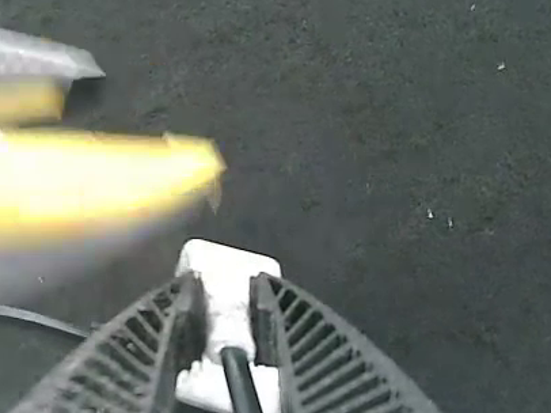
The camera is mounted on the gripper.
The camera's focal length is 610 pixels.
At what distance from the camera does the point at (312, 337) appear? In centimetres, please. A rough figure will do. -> 11 centimetres
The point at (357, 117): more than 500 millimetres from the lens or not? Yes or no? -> no
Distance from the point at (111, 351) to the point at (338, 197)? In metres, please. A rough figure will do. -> 0.17 metres
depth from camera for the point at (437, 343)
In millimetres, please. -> 234 millimetres
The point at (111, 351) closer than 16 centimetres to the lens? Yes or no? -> yes
